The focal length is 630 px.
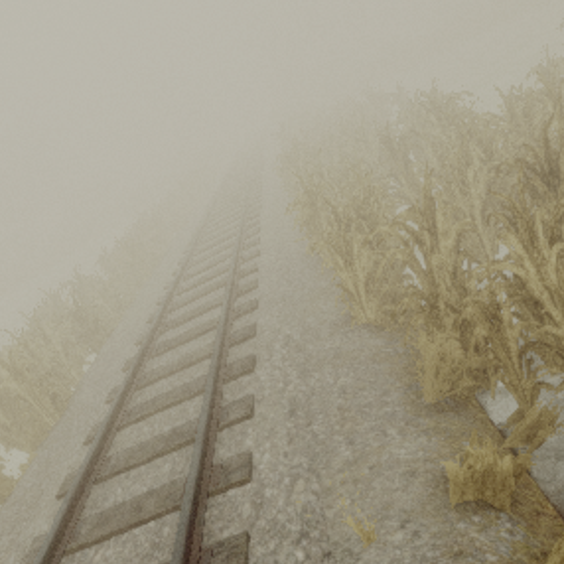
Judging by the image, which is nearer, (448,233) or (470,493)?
(470,493)

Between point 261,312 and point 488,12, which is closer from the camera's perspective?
point 261,312

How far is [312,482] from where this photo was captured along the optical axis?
16.8ft

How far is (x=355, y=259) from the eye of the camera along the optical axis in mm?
7882

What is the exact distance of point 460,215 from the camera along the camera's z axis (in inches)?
366

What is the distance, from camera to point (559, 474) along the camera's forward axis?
16.3ft

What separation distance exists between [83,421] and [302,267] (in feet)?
15.8

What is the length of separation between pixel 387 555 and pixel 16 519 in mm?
5088

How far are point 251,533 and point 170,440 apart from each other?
235 centimetres

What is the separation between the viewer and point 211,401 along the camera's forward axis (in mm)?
6857

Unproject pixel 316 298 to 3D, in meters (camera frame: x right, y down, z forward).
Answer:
(0.48, 0.32, 9.68)

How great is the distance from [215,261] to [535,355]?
926cm

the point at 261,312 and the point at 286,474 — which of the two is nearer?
the point at 286,474

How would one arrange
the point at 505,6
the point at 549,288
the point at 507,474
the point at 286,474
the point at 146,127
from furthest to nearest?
the point at 146,127
the point at 505,6
the point at 549,288
the point at 286,474
the point at 507,474

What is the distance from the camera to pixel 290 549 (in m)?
4.29

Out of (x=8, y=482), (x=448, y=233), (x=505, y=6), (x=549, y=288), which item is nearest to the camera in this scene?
(x=549, y=288)

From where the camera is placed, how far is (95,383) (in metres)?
11.0

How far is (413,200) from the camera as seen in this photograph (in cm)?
1197

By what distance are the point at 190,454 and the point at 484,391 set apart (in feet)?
9.99

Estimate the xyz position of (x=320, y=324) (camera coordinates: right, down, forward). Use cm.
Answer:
(48, 62, 859)
